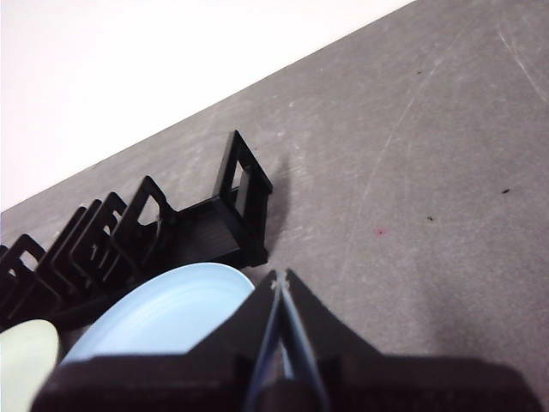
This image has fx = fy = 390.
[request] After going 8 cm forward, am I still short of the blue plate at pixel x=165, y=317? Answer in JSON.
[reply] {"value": true}
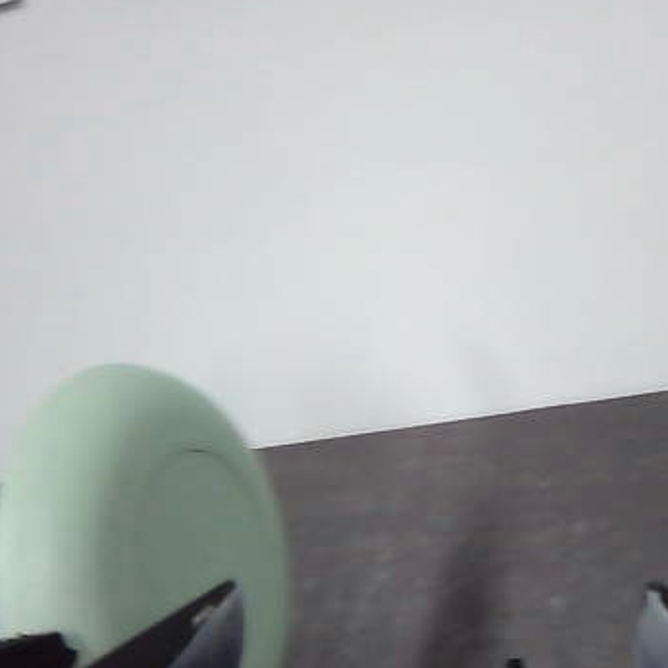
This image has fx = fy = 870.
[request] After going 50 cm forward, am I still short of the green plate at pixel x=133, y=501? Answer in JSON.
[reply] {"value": false}
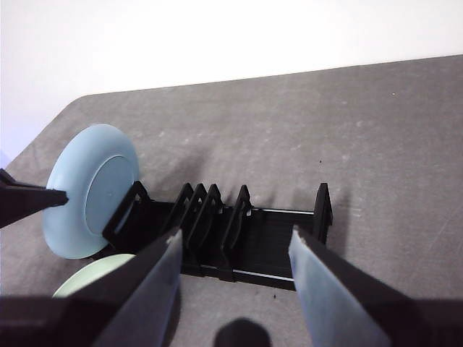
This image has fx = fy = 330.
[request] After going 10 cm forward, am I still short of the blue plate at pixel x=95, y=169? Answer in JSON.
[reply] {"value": true}
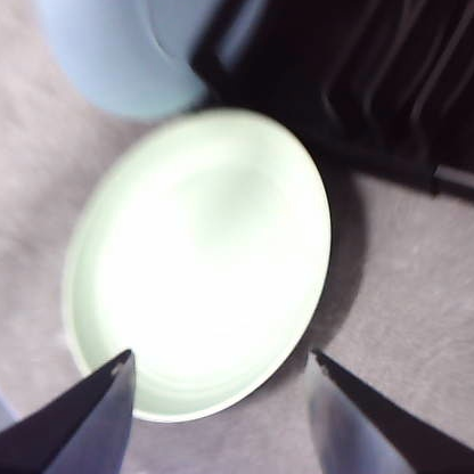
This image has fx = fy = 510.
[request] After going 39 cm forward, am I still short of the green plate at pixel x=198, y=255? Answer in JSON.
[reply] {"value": false}
